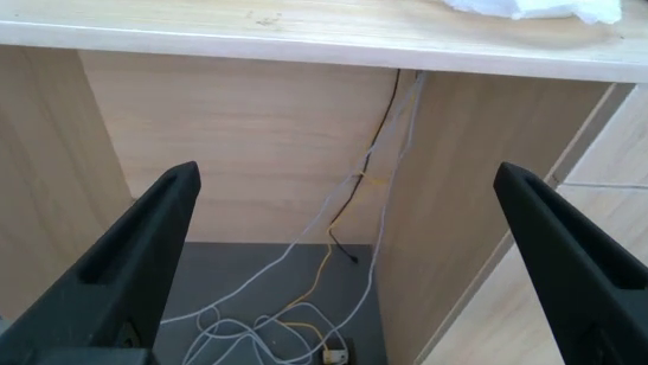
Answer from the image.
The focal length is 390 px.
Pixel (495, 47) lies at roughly 332 millimeters from the camera.
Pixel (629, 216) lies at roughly 498 millimeters from the camera.
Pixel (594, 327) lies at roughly 86 millimeters from the camera.
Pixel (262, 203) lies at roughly 1191 millimeters from the camera.
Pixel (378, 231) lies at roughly 1256 millimeters from the camera.
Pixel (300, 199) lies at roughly 1183 millimeters from the camera.
